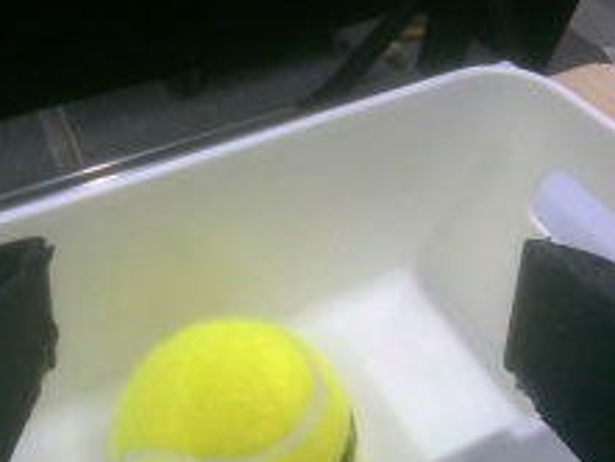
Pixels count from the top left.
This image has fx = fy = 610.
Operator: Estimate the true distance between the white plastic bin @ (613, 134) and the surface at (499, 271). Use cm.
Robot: Approximately 6.4 centimeters.
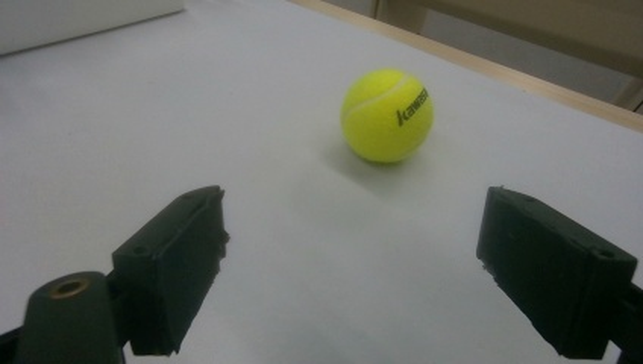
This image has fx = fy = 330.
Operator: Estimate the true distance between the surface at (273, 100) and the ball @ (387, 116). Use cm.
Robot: Approximately 13.3 centimeters.
